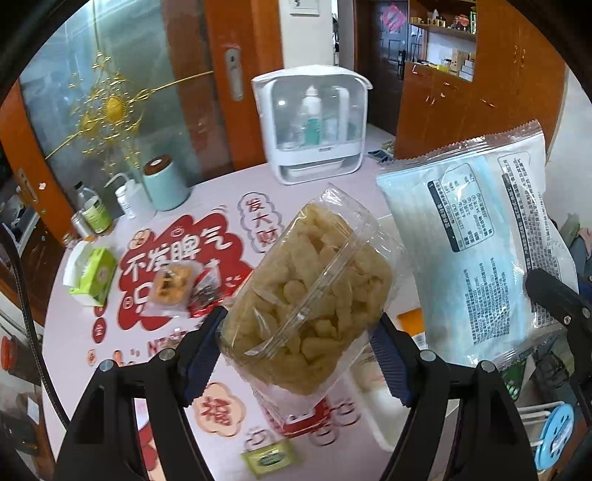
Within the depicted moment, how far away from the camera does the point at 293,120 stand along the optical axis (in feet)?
1.55

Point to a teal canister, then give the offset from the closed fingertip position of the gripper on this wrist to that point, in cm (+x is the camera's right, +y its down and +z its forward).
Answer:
(164, 183), offset (-33.6, -21.0, 37.5)

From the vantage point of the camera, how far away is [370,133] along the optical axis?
2481 mm

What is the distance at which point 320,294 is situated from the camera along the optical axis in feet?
0.31

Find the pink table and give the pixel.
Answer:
[74, 344]

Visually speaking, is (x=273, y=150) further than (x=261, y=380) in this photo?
Yes

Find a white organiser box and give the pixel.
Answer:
(312, 122)

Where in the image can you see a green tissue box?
[94, 281]

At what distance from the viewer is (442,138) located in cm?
140.1

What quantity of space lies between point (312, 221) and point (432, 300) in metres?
0.09

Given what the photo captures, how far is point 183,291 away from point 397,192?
37.1 centimetres

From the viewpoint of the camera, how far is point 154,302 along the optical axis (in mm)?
351

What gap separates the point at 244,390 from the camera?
289 millimetres

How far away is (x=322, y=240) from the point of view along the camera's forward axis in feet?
0.32

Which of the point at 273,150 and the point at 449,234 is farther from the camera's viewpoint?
the point at 273,150

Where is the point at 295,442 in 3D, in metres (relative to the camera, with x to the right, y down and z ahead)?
(0.001, 0.269, 0.235)

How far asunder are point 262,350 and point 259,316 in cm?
1.5

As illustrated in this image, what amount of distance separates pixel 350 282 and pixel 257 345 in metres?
0.05

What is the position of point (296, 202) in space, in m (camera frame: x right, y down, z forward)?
(0.005, -0.115, 0.543)

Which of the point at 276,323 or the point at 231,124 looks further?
the point at 231,124

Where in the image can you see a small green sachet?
(268,457)

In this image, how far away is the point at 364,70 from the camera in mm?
2220
